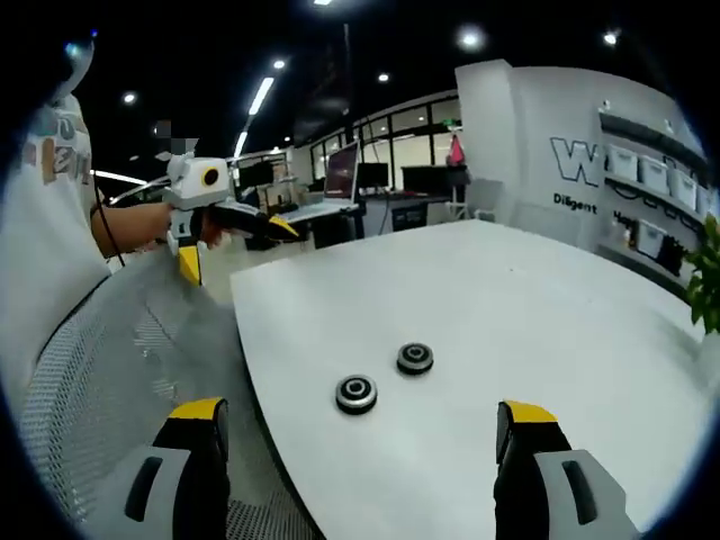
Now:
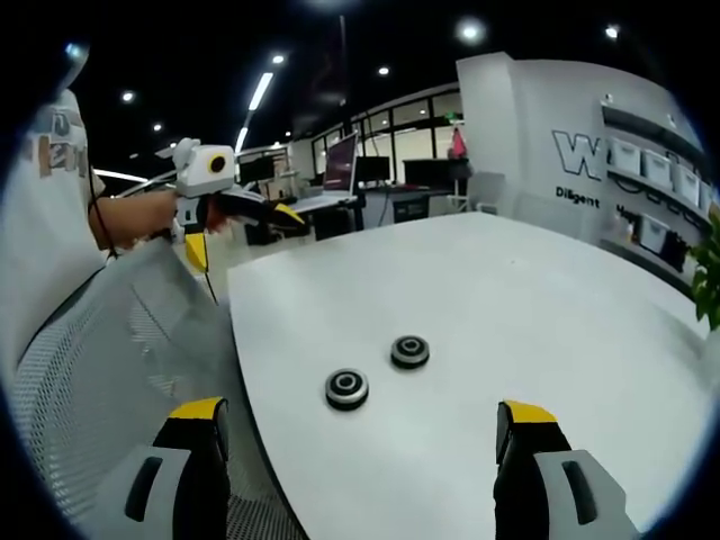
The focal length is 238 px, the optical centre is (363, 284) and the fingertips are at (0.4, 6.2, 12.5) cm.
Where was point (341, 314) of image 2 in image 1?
[346, 322]
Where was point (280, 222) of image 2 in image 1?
[275, 235]
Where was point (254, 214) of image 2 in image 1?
[249, 227]
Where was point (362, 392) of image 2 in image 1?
[370, 398]
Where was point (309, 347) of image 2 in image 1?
[317, 354]
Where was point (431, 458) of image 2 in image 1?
[438, 460]
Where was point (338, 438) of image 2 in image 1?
[348, 442]
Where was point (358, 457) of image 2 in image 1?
[369, 460]
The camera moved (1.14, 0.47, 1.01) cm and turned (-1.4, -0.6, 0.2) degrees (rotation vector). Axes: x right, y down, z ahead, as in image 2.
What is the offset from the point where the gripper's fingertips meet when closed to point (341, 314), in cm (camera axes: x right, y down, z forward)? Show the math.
Match in image 1: (346, 322)
Lens distortion: small
Corrected for the turn = (346, 322) rotated by (1.4, 0.6, -0.2) degrees = (349, 316)
Parallax in x = 349 - 341 = 8 px, too small to triangulate
Estimated depth: about 34.9 cm
Right of the camera = (x - centre x) * depth / focal length = (341 - 363) * 34.9 / 238 = -3.2 cm
Down from the camera = (y - centre y) * depth / focal length = (314 - 284) * 34.9 / 238 = 4.4 cm
Offset = (right, down, depth) - fingertips = (-3.2, 4.4, 34.9) - (0.4, 6.2, 12.5) = (-3.6, -1.8, 22.4) cm
Would the fingertips close on that exact spot? no
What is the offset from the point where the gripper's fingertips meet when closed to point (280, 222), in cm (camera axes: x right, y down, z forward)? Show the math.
Match in image 1: (275, 235)
Lens distortion: too large to triangulate
Estimated depth: about 27.8 cm
Right of the camera: about -10.3 cm
Down from the camera: about -7.8 cm
Offset = (right, down, depth) - fingertips = (-10.3, -7.8, 27.8) - (0.4, 6.2, 12.5) = (-10.7, -14.0, 15.3) cm
Would the fingertips close on that exact spot? no
